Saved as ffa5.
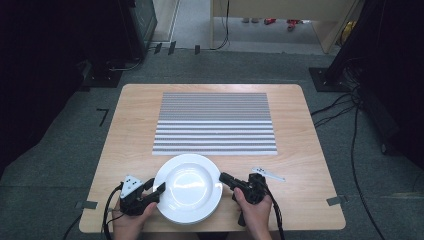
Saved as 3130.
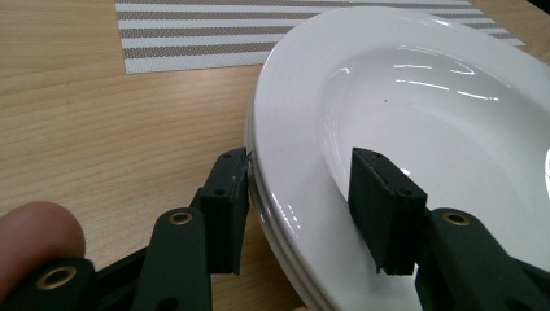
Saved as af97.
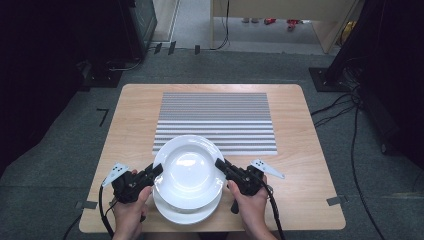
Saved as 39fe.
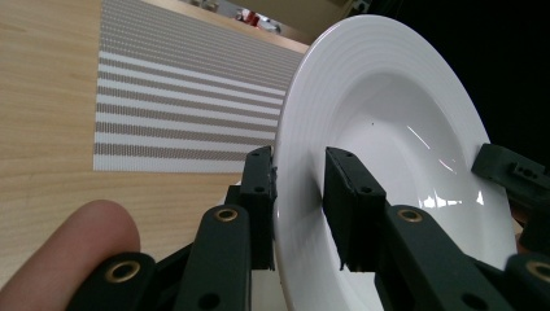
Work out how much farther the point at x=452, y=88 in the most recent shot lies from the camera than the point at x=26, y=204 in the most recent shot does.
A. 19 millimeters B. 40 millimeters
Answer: B
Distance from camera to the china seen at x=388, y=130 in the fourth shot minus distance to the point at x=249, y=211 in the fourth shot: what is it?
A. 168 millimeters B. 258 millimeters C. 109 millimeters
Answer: C
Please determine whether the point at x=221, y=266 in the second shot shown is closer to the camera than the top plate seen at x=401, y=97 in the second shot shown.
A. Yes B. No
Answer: A
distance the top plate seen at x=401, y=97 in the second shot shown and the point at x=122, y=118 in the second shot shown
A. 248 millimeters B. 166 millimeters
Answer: B
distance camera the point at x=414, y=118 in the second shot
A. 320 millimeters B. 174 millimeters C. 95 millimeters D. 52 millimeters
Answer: B
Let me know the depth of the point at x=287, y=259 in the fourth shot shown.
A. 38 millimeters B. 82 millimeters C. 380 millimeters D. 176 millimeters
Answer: B
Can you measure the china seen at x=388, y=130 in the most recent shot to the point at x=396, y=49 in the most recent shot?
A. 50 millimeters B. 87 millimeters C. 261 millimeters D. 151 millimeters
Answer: A
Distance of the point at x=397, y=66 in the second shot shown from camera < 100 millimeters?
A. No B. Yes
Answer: A
